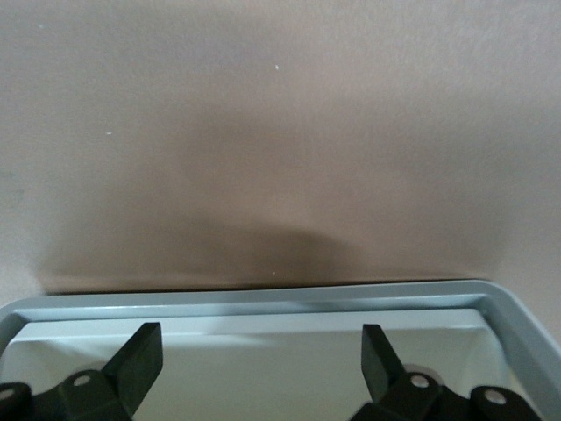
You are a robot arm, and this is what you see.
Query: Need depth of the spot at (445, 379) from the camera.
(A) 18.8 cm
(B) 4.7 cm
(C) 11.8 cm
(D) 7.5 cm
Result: A
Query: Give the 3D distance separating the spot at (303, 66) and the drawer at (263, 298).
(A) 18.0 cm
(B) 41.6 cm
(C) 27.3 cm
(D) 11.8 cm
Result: D
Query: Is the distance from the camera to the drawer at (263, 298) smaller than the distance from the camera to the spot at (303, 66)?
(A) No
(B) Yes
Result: A
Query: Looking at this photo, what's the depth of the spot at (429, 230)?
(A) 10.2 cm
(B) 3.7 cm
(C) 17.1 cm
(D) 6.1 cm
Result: C
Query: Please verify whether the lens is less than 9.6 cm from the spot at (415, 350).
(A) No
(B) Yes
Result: A
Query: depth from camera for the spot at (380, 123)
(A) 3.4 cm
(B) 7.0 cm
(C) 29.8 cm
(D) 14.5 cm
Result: D
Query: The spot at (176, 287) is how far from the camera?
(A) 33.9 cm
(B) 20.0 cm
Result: B
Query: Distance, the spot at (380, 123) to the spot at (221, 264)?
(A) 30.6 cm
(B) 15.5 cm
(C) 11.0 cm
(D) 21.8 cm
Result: C
